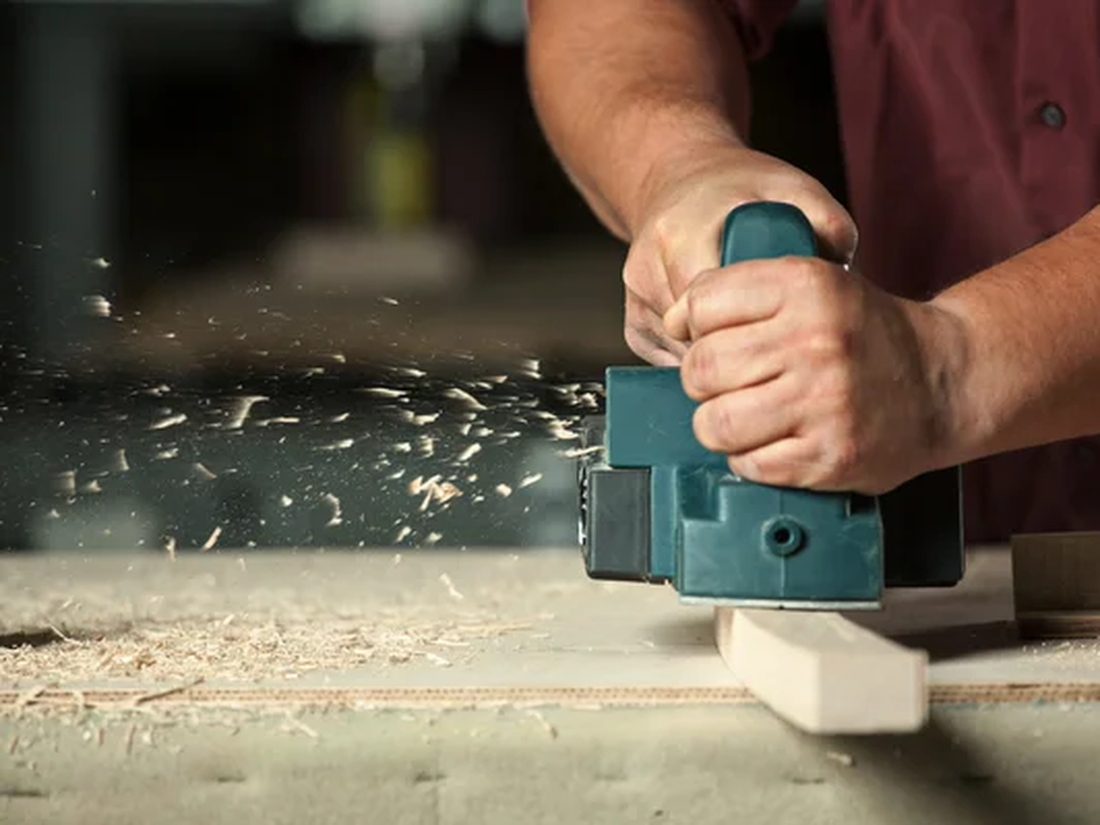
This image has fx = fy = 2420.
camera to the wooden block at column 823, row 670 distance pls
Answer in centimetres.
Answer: 78.3 cm
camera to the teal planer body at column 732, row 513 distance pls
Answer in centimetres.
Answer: 92.4 cm
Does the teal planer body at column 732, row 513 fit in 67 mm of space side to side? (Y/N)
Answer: N
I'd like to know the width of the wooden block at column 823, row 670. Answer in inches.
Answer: 1.5 in
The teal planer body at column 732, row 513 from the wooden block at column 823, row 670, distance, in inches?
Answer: 5.9 in
